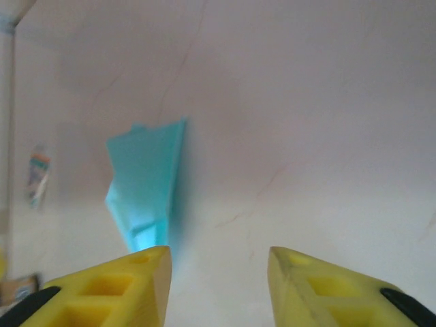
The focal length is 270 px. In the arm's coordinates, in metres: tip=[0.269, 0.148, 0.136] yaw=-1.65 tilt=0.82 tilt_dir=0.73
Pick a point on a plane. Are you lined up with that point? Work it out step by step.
Plane: pixel (146, 184)
Where the gripper would land, going straight down: (328, 218)
Offset right in the image ≈ -0.172 m
Offset up in the image ≈ 0.023 m
Image right, in the arm's axes = (cos(yaw), sin(yaw)) = (cos(-1.65), sin(-1.65)) = (-0.079, -0.997)
Image up, in the arm's axes = (-sin(yaw), cos(yaw)) = (0.997, -0.079)
Move = offset right · image right + offset up · image up = -0.172 · (-0.079, -0.997) + 0.023 · (0.997, -0.079) = (0.037, 0.170) m
New position = tip + move = (0.269, 0.148) + (0.037, 0.170) = (0.306, 0.318) m
Distance to move = √(0.037² + 0.170²) = 0.174 m
Lined up (within 0.02 m)? 0.174 ≥ 0.02, so no
